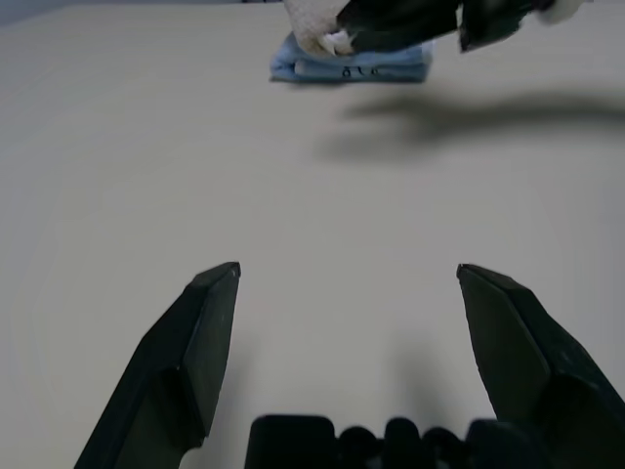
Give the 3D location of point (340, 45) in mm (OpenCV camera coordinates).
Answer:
(28, -189, 377)

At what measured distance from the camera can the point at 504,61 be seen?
47.0cm

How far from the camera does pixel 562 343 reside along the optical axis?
0.076m

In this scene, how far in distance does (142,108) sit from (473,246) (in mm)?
408

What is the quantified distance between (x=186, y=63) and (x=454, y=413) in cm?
58.1

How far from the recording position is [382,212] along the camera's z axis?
264 millimetres

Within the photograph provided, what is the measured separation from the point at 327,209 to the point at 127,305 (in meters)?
0.140

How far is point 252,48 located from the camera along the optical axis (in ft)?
1.930

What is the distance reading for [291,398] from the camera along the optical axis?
17.2 cm

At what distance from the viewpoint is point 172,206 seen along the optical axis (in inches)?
11.59

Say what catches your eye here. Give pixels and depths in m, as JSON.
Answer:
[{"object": "folded light-blue towel", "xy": [351, 66], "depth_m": 0.431}]

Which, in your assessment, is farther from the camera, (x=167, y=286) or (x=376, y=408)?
(x=167, y=286)

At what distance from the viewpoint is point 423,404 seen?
0.164 metres

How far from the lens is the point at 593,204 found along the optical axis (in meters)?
0.251

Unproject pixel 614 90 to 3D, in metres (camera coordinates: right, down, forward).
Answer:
(0.299, -0.145, 0.377)

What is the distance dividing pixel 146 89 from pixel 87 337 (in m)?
0.402

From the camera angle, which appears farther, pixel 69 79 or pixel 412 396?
pixel 69 79

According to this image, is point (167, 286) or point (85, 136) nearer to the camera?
point (167, 286)
